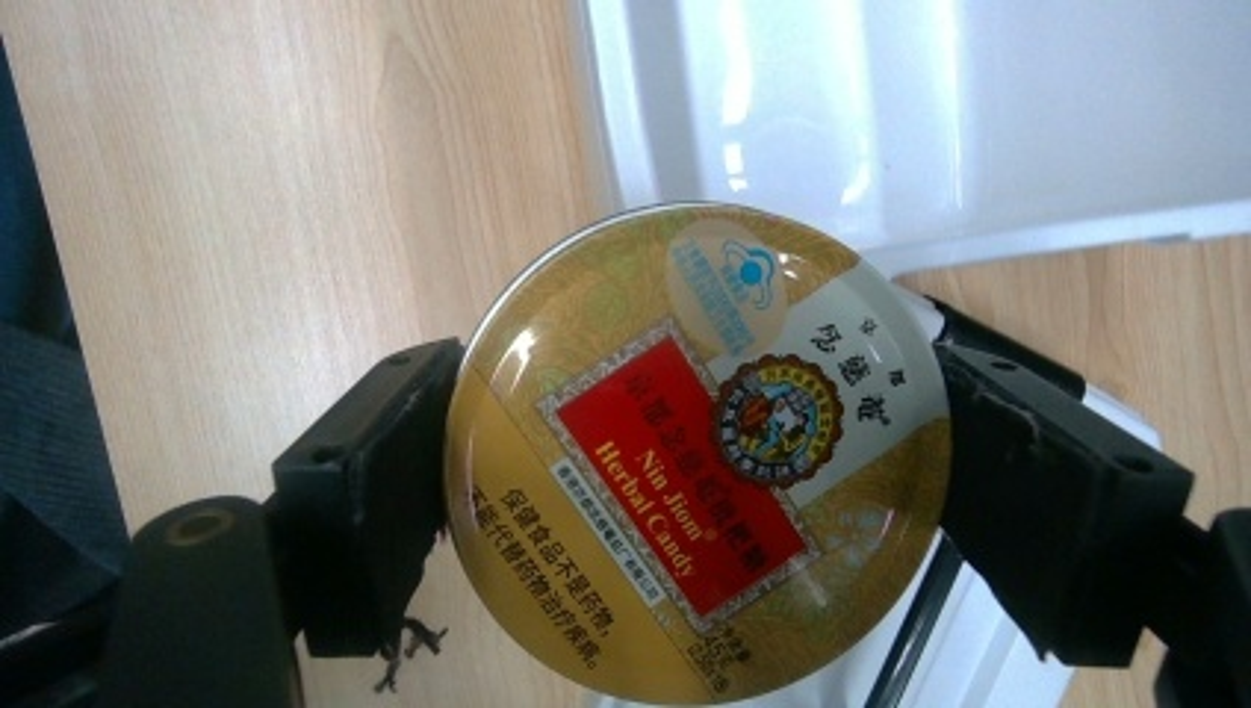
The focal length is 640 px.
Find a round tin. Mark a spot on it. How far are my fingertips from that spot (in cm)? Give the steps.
Where the fingertips would meet: at (675, 390), depth: about 11.2 cm
Round tin: at (703, 449), depth: about 8.2 cm
Forward = object depth - fingertip depth = 8.2 - 11.2 = -3.0 cm
Right of the fingertips: about 0.1 cm
Down from the fingertips: about 0.6 cm
Distance = sqrt(forward^2 + right^2 + down^2) = sqrt((-3.0)^2 + 0.1^2 + 0.6^2) = 3.1 cm
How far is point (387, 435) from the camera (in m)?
0.072
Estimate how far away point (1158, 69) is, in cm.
27.8
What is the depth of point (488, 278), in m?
0.244
